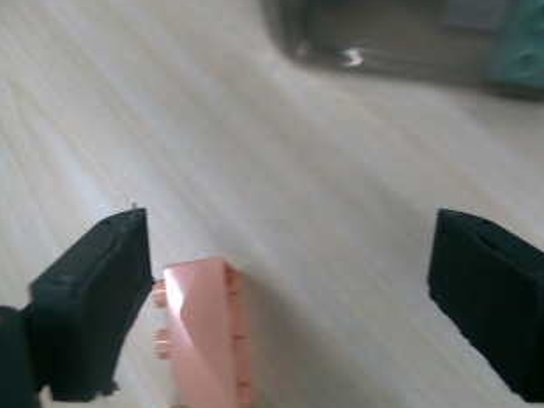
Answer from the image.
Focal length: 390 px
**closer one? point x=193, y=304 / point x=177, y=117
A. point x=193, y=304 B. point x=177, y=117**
A. point x=193, y=304

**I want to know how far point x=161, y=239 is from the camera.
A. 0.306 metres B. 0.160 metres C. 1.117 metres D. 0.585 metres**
B. 0.160 metres

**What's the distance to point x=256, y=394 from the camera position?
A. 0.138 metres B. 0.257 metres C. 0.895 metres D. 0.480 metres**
A. 0.138 metres

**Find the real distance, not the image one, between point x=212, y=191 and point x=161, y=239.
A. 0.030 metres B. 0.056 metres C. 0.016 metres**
A. 0.030 metres

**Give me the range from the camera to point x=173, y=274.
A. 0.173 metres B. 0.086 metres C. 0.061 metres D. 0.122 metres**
D. 0.122 metres

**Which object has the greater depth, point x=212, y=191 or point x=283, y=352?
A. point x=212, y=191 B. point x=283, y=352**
A. point x=212, y=191

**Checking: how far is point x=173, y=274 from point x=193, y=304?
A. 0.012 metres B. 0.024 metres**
A. 0.012 metres

